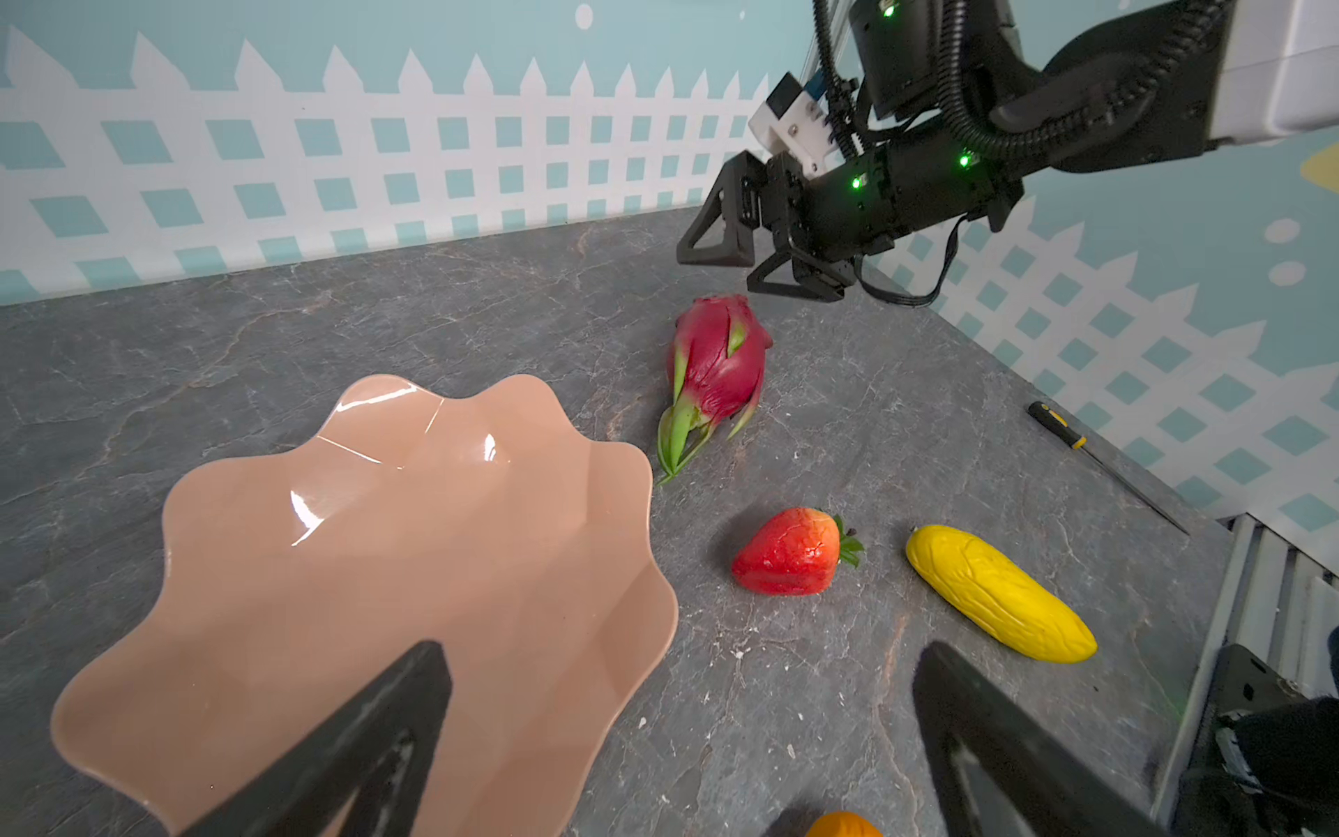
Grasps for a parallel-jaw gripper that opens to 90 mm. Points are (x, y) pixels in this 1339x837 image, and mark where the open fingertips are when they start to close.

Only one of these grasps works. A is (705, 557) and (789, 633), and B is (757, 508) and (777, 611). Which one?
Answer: B

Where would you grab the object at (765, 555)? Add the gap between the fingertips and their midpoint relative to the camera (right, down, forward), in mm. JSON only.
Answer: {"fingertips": [[780, 506], [800, 617]], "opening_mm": 77, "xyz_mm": [78, 99, 325]}

